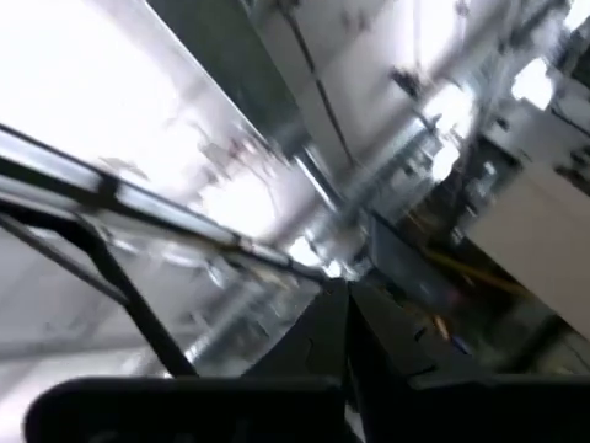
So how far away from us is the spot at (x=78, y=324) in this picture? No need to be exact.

approx. 118 in

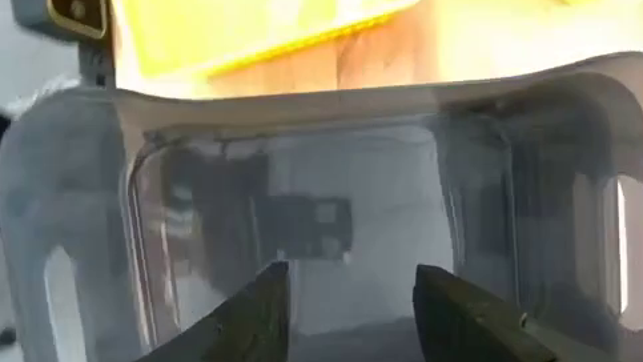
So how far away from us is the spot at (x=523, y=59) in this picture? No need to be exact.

approx. 10 in

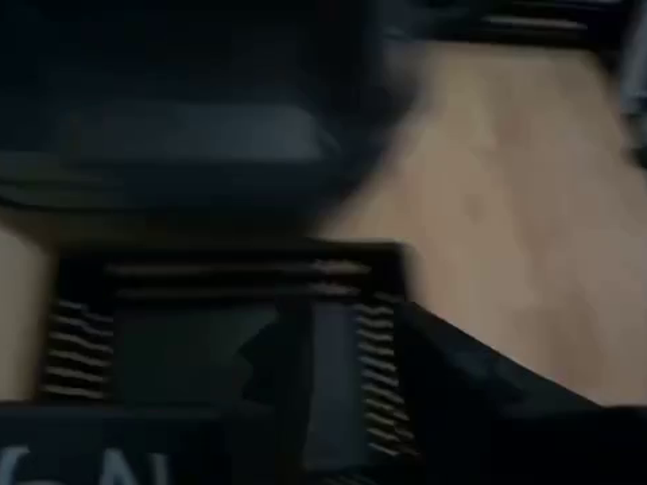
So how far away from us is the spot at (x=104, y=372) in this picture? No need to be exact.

approx. 13 in

